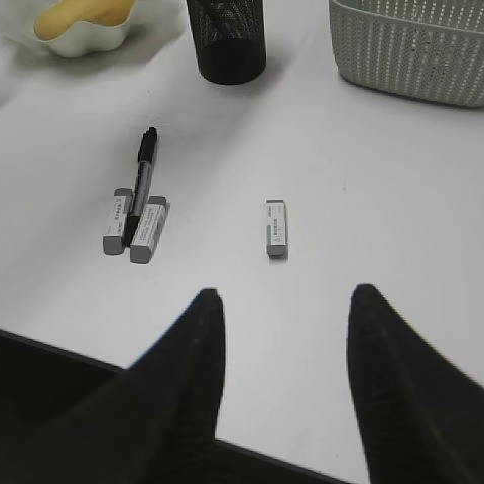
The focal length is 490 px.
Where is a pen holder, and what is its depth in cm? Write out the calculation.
Location: (227, 27)
Opposite edges: (195, 43), (264, 38)
Apparent span = √((264 - 195)² + (43 - 38)²) = 69 px
True span ≈ 6.9 cm
Distance = focal length · true span / apparent span = 490 · 6.9 / 69 = 49.0 cm
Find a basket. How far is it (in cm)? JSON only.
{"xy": [440, 50], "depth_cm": 42.9}
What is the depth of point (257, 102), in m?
0.495
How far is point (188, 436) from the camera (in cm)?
8.2
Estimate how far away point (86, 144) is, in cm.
45.8
